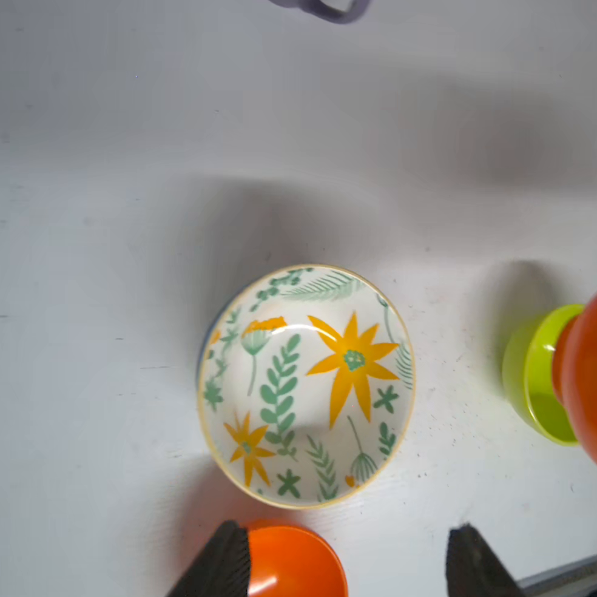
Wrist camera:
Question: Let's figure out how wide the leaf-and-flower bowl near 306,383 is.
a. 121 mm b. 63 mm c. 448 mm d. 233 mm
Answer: a.

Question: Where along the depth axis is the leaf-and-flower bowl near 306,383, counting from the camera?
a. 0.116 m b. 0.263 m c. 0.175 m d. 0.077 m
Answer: b.

